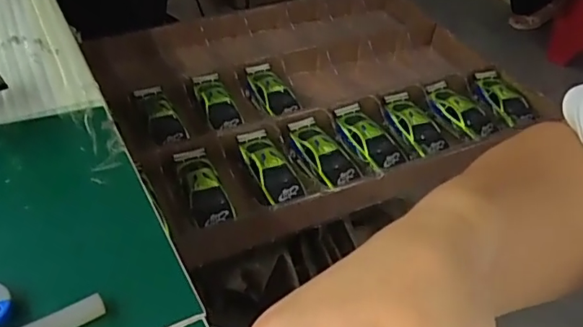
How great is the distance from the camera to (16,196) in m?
0.33

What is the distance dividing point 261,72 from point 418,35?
316mm

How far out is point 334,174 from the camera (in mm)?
690

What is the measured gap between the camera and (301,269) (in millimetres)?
860

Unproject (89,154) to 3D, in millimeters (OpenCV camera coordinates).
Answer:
(-135, -6, 358)

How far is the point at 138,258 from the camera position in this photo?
303 millimetres

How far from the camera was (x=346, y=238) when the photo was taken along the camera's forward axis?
86.1 centimetres

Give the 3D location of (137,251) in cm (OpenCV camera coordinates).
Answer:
(-8.8, 5.1, 30.7)

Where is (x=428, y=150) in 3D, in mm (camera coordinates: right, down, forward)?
(178, -16, 695)

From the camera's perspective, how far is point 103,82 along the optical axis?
0.76 metres

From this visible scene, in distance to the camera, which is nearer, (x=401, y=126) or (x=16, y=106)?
(x=16, y=106)

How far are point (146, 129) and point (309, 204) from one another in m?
0.24

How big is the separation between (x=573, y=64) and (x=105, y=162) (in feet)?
6.37

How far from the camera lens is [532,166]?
0.29 meters

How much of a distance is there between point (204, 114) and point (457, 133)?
357 millimetres

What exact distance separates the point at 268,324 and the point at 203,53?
781 mm

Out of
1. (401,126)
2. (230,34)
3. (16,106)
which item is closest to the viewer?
(16,106)

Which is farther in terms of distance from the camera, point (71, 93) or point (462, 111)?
point (462, 111)

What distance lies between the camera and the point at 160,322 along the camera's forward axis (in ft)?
0.90

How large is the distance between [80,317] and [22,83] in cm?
21.8

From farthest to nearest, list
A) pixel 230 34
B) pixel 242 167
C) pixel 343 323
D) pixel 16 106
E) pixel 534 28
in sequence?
pixel 534 28 > pixel 230 34 > pixel 242 167 > pixel 16 106 > pixel 343 323

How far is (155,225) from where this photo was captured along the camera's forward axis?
320 millimetres

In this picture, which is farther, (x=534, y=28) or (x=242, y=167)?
(x=534, y=28)
